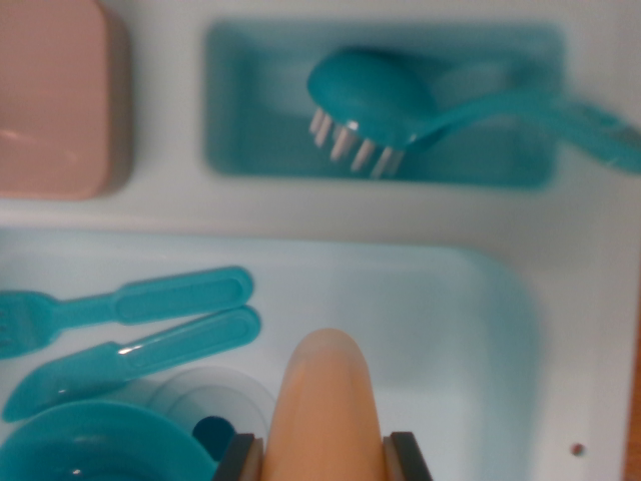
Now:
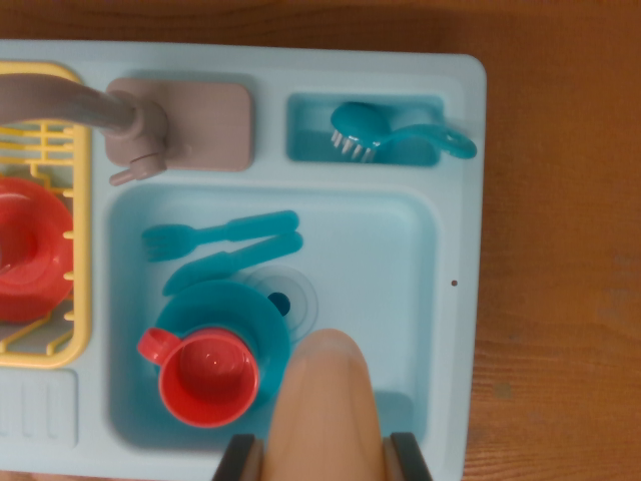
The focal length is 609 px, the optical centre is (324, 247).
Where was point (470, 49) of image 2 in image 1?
out of view
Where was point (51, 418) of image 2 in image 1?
out of view
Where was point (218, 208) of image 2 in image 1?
[101, 262]
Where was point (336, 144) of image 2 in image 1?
[319, 139]
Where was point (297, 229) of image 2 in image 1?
[251, 302]
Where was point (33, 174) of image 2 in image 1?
out of view
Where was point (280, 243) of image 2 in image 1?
[218, 327]
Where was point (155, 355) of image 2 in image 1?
out of view
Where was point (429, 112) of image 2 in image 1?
[516, 71]
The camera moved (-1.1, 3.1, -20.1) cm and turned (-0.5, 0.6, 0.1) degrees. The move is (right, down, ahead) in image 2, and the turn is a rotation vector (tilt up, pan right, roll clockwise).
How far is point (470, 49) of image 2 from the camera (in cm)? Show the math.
Match in image 1: out of view, so can't triangulate
Estimated depth ≈ 44.6 cm
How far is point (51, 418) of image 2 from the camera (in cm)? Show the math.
Match in image 1: out of view, so can't triangulate
Estimated depth ≈ 38.8 cm
